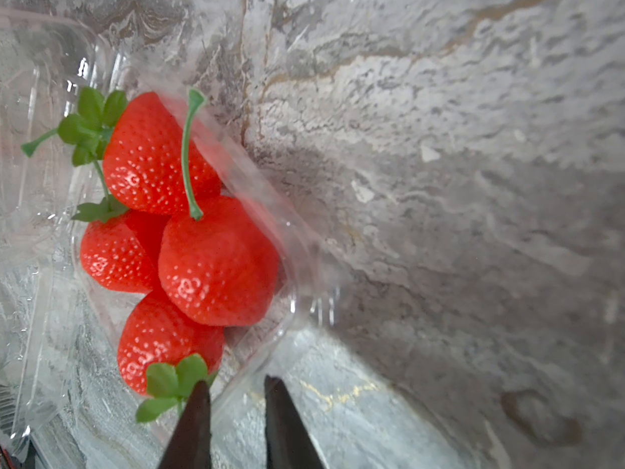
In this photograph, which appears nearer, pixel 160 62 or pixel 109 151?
pixel 109 151

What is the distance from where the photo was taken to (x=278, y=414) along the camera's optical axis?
0.078 metres

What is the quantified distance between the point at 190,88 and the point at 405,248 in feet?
0.317

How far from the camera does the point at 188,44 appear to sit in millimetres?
126

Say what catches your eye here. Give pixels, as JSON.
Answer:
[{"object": "clear container", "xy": [294, 275]}]

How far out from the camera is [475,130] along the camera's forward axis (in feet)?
0.293

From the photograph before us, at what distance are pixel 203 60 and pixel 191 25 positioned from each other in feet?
0.050

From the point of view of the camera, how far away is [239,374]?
140 millimetres

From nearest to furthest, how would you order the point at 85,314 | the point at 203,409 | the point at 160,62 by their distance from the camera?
the point at 203,409 → the point at 160,62 → the point at 85,314

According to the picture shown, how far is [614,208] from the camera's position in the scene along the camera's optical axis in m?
0.082

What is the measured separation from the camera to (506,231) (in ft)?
0.297

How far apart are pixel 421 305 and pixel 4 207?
0.348 metres

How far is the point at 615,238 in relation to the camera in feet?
0.272

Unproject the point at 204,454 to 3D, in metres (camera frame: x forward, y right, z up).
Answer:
(0.077, -0.025, -0.047)

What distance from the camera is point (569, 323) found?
89mm

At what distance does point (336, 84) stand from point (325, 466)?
90mm

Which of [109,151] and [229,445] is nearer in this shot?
[109,151]

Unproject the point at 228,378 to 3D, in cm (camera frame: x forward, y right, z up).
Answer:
(14.3, -3.7, -5.7)
